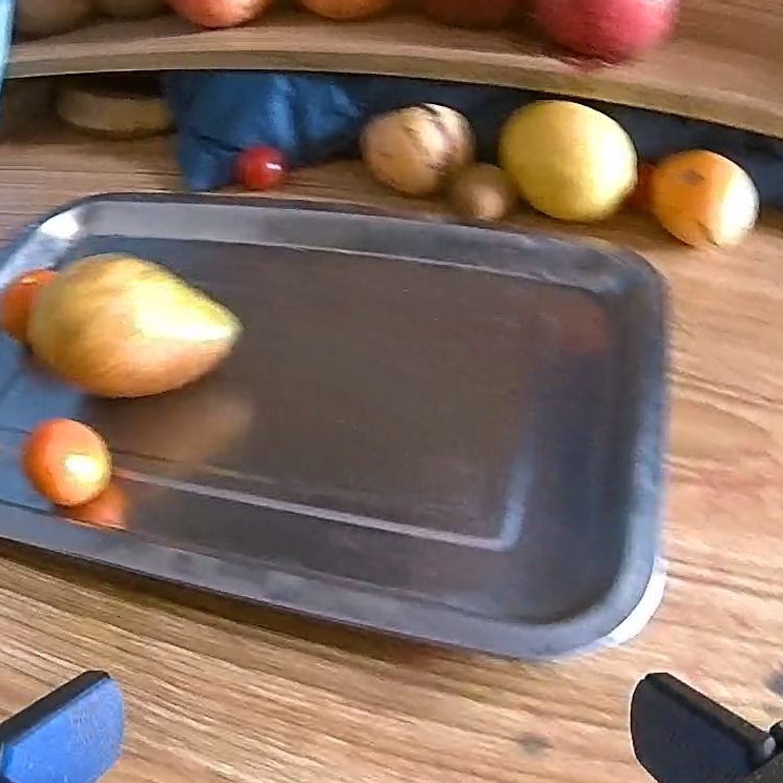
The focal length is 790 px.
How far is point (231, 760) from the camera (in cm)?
19.8
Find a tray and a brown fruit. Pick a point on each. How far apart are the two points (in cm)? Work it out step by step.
Tray: at (423, 447), depth ~ 26.4 cm
Brown fruit: at (114, 324), depth ~ 25.4 cm
Offset across the image ~ 11.3 cm
Depth offset = 26.4 - 25.4 = 1.0 cm
Distance = sqrt(offset across the image**2 + depth offset**2) = sqrt(11.3**2 + 1.0**2) = 11.3 cm
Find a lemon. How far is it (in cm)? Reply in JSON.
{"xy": [569, 158], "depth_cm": 31.9}
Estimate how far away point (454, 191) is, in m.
0.347
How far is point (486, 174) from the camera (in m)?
0.339
